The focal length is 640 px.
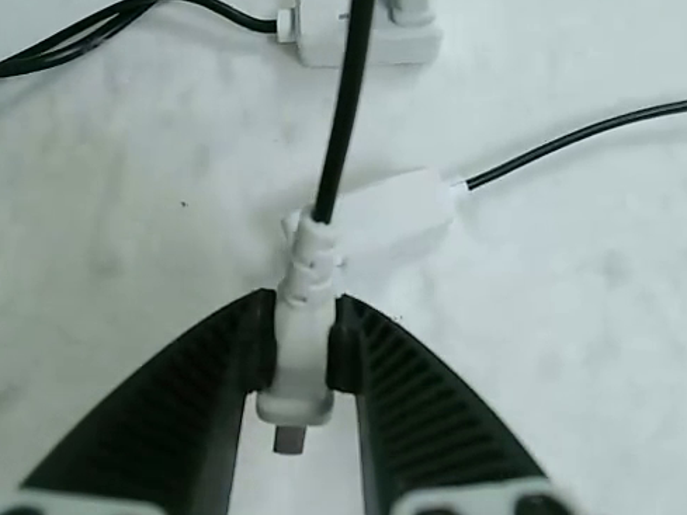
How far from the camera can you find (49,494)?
7.9 centimetres

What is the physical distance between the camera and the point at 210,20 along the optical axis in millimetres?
230

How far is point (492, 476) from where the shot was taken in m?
0.088

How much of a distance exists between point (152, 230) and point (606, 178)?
0.150 meters

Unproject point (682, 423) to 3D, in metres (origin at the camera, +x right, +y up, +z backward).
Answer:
(0.096, -0.047, -0.189)

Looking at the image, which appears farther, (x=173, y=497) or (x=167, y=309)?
(x=167, y=309)

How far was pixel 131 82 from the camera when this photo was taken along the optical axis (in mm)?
228

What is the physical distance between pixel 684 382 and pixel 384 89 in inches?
5.07

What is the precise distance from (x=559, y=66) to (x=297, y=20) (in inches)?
3.51

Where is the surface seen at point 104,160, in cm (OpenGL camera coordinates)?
(-8.5, 3.5, -22.3)

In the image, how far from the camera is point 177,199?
0.218 metres

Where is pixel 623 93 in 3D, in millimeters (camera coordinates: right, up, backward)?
(91, 54, -210)

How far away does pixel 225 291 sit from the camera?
8.25 inches

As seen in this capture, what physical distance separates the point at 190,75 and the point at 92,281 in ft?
0.266

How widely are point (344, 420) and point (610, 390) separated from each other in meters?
0.078

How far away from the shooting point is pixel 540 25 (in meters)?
0.218

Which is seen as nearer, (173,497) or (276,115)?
(173,497)

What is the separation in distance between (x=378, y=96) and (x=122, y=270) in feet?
0.348

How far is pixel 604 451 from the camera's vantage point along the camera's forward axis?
0.622 ft

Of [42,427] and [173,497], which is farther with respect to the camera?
[42,427]

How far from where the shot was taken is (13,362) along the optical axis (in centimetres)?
21.4
